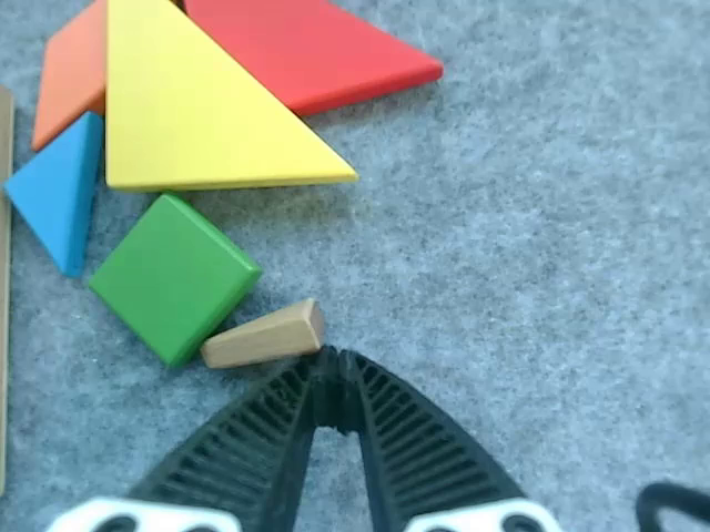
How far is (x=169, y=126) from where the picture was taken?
0.133 m

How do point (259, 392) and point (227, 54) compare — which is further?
point (227, 54)

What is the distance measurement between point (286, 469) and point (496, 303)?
0.071m

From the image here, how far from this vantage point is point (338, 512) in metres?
0.129

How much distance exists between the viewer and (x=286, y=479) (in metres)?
0.091

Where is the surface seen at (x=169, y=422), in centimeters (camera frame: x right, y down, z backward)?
(-5.4, 4.2, -13.6)

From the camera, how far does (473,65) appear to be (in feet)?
0.470

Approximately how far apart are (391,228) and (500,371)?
0.158ft

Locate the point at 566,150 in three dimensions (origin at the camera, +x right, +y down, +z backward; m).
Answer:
(0.055, -0.032, -0.138)

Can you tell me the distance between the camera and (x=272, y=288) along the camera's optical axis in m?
0.139

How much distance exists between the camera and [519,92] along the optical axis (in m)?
0.141

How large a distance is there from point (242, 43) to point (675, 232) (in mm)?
129

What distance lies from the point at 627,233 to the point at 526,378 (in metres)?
0.047

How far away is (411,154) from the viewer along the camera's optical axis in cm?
14.1

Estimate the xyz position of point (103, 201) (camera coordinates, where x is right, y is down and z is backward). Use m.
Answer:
(-0.077, -0.019, -0.146)

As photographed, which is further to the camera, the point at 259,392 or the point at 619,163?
the point at 619,163

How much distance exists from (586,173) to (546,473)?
3.14 inches

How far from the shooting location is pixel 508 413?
5.11 inches

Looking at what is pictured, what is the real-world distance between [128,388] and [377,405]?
0.075 m

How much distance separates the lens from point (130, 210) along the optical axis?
0.475ft

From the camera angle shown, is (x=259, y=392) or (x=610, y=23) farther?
(x=610, y=23)
